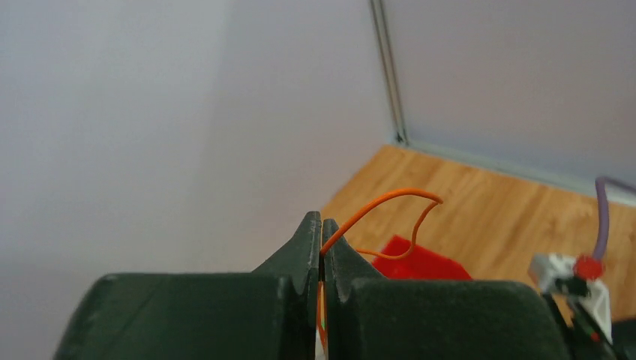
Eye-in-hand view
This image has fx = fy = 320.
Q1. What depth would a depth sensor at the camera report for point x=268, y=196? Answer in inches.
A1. 30.1 in

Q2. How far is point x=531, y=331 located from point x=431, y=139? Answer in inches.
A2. 40.1 in

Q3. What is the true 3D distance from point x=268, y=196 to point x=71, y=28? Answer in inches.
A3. 18.2 in

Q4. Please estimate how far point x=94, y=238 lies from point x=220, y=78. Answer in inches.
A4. 13.7 in

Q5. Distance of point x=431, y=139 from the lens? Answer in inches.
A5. 39.0 in

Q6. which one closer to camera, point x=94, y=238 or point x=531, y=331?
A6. point x=531, y=331

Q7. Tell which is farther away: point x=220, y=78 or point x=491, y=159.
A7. point x=491, y=159

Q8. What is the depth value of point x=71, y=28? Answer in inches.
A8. 17.2 in

